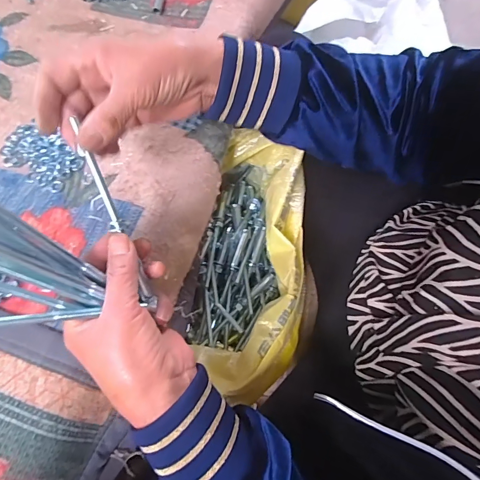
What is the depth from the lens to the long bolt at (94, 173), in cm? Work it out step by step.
Edge pixels: (70, 117), (119, 232)
Actual size across the view ≈ 8.9 cm
Size in the image = √((119 − 70)² + (232 − 117)²) = 125 px
Focal length ≈ 370 px
Depth = focal length × actual size ÷ size in the image = 370 × 8.9 ÷ 125 = 26.3 cm
